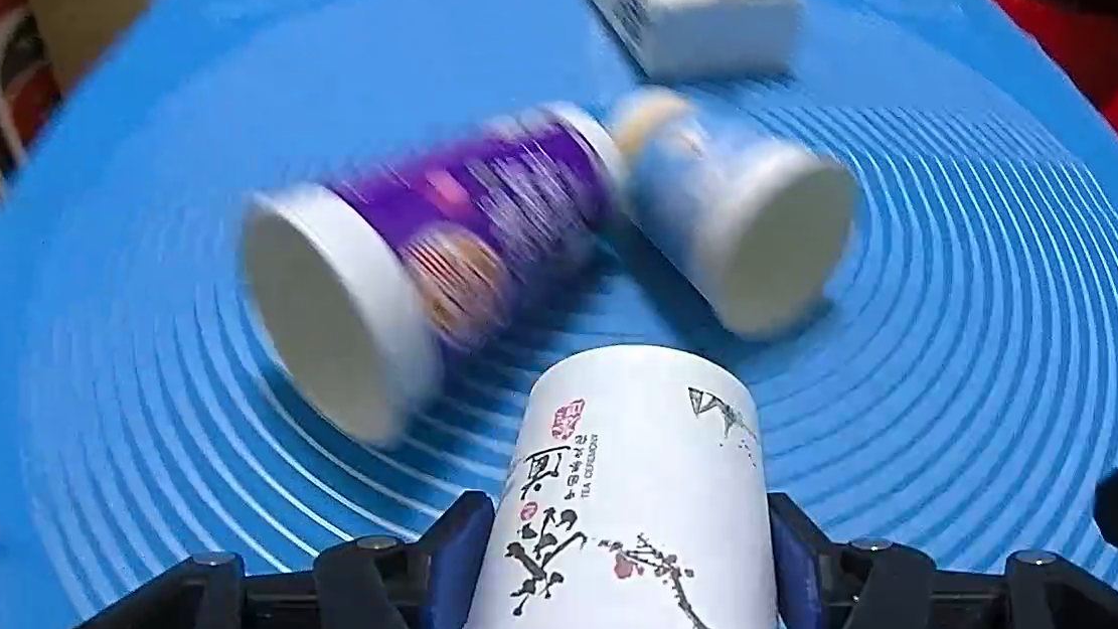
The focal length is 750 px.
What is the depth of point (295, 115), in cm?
35.6
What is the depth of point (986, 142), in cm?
38.3
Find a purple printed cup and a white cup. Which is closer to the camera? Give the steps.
Purple printed cup: at (378, 278), depth ≈ 18.3 cm
White cup: at (625, 592), depth ≈ 9.9 cm
Comparison: 9.9 < 18.3
Answer: white cup
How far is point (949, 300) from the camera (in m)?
0.30
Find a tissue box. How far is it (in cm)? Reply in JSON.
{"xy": [686, 28], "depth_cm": 37.1}
